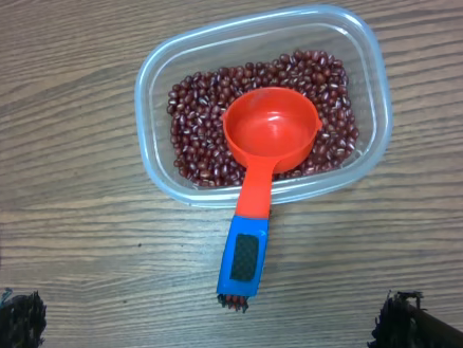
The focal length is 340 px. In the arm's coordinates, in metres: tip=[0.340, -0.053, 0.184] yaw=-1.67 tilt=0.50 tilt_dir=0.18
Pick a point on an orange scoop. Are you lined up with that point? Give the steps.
Orange scoop: at (272, 121)
Where the gripper would land: (240, 261)
Error right in the picture ≈ 0.019 m
Error up in the picture ≈ 0.095 m
Picture right, in the arm's axes = (cos(yaw), sin(yaw)) = (cos(-1.67), sin(-1.67)) = (-0.099, -0.995)
Picture up, in the arm's axes = (-sin(yaw), cos(yaw)) = (0.995, -0.099)
Move = error right * picture right + error up * picture up = 0.019 * (-0.099, -0.995) + 0.095 * (0.995, -0.099) = (0.093, -0.028) m
Goal = tip + move = (0.340, -0.053) + (0.093, -0.028) = (0.433, -0.081) m
Distance to move = sqrt(0.093^2 + (-0.028)^2) = 0.097 m
Lined up (within 0.02 m)? 0.097 >= 0.02, so no
